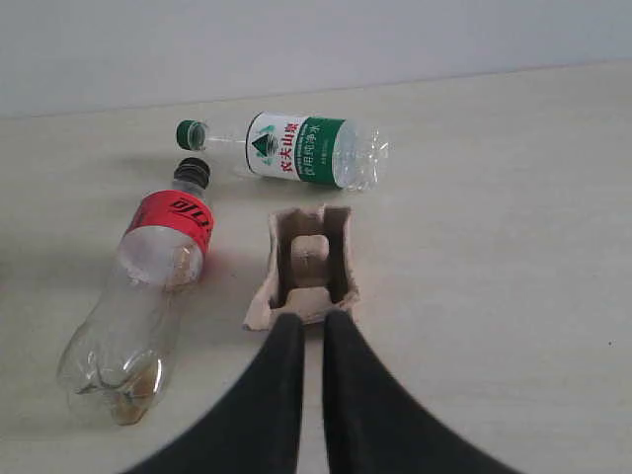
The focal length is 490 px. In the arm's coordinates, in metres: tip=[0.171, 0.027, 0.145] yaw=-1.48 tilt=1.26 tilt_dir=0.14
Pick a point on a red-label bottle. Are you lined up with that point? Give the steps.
Red-label bottle: pixel (147, 285)
Where the gripper would land if it went straight down: below the image
Error right in the image ≈ -0.137 m
Error up in the image ≈ 0.171 m
Image right, in the arm's axes = (cos(yaw), sin(yaw)) = (cos(-1.48), sin(-1.48)) = (0.091, -0.996)
Image up, in the arm's axes = (-sin(yaw), cos(yaw)) = (0.996, 0.091)
Move = error right × image right + error up × image up = -0.137 × (0.091, -0.996) + 0.171 × (0.996, 0.091) = (0.158, 0.152) m
Target = tip + move = (0.171, 0.027) + (0.158, 0.152) = (0.329, 0.179) m
Distance to move = √(0.158² + 0.152²) = 0.219 m
Lined up (within 0.02 m)? 0.219 ≥ 0.02, so no
